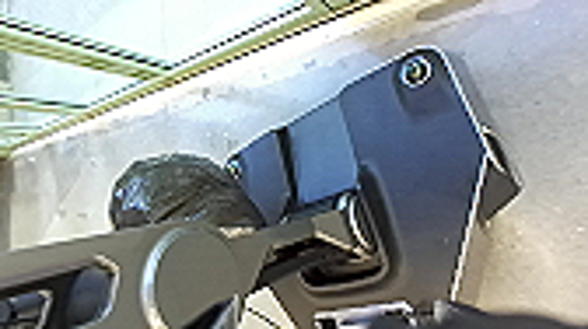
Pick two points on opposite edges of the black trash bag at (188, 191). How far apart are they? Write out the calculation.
Real span ≈ 21.6 cm
Edge pixels: (113, 193), (239, 190)
Span in the image = √((239 − 113)² + (193 − 190)²) = 126 px
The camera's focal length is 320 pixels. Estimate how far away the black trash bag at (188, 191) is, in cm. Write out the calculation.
Depth = focal length × real span / span in the image = 320 × 21.6 / 126 = 54.9 cm
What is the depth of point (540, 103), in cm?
71.1
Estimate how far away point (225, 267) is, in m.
0.322
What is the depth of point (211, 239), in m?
0.320
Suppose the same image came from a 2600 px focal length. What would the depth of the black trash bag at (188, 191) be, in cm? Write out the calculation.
Depth = focal length × real span / span in the image = 2600 × 21.6 / 126 = 445.7 cm
